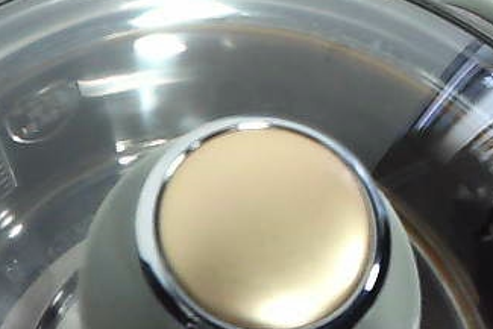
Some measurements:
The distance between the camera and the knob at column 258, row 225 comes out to 5 in.
